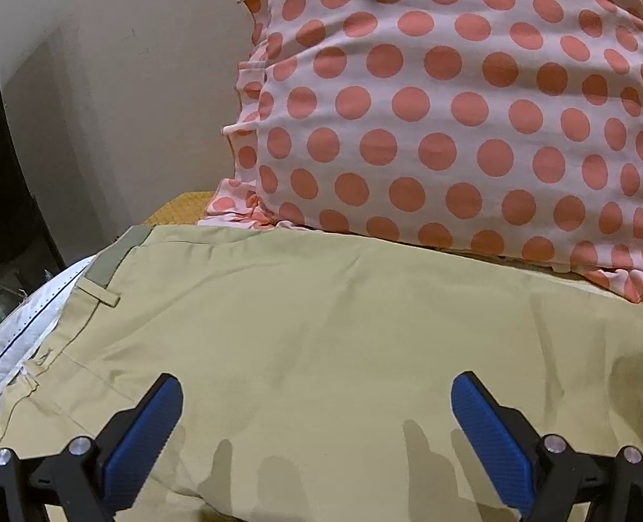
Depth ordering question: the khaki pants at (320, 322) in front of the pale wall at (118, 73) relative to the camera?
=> Yes
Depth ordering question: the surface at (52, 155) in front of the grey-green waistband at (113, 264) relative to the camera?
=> No
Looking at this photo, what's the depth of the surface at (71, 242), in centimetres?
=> 70
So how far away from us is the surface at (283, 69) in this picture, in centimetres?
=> 25
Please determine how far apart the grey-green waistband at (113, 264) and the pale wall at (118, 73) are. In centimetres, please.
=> 40
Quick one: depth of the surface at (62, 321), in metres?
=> 0.22
